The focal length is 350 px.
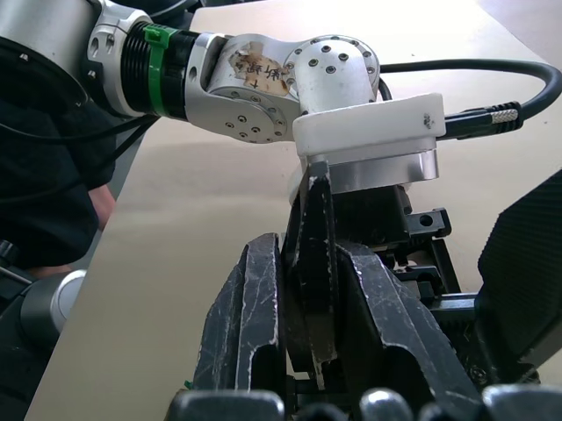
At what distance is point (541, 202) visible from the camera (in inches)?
3.02

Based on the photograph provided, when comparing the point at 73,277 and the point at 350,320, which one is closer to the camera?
the point at 350,320

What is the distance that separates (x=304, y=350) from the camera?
84 mm

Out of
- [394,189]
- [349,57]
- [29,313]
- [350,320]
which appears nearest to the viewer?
[350,320]

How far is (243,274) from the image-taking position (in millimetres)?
75

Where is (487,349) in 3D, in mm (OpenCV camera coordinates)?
(60, 41, 102)

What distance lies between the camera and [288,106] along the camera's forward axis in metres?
0.199

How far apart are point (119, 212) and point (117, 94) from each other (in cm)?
8.7

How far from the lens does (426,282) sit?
0.118 metres

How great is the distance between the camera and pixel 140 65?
0.210 metres

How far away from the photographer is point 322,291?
0.073 m

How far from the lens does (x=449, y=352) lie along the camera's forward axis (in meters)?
0.059

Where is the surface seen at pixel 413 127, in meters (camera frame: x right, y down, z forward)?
(0.037, -0.023, 0.099)

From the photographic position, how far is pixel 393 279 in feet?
0.240

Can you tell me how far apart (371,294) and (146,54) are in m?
0.204

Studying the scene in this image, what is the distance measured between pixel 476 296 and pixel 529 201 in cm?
4.5

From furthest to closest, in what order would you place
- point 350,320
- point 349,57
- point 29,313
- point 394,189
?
point 29,313 > point 349,57 > point 394,189 > point 350,320

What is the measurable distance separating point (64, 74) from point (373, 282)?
0.736ft

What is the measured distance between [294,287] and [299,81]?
14.0 centimetres

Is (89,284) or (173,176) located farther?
(173,176)

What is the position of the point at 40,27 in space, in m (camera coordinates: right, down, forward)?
(-0.137, -0.103, 0.193)

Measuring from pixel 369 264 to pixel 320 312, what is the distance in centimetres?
1.6

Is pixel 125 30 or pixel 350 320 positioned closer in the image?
pixel 350 320
